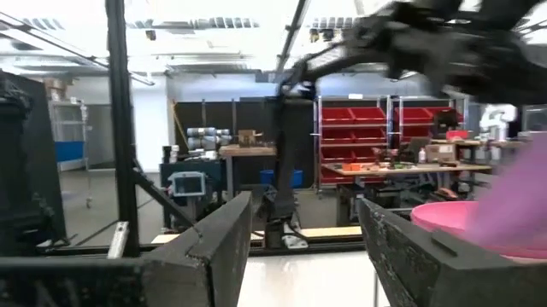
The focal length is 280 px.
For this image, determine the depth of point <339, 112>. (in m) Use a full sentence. The picture puts point <339, 112> at a depth of 3.88 meters.
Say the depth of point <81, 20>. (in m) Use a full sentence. Point <81, 20> is at a depth of 3.56 meters.
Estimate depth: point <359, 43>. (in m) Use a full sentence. The z-distance from the camera to point <359, 43> is 0.40 meters.
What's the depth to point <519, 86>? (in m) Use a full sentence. The camera is separated from point <519, 86> by 0.26 meters.
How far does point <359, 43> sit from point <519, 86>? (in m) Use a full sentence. As the crow flies, point <519, 86> to point <359, 43> is 0.20 meters.
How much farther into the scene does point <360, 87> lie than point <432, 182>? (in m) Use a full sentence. In this image, point <360, 87> is behind point <432, 182> by roughly 1.31 meters.
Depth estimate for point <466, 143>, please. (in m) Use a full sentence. Measured from the camera, point <466, 143> is 3.14 meters away.
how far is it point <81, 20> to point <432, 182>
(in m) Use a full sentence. Point <81, 20> and point <432, 182> are 4.78 meters apart.
